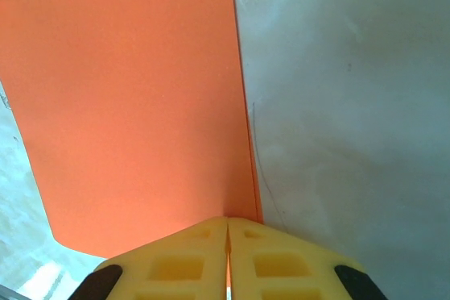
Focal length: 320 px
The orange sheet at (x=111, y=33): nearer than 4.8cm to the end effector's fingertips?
No
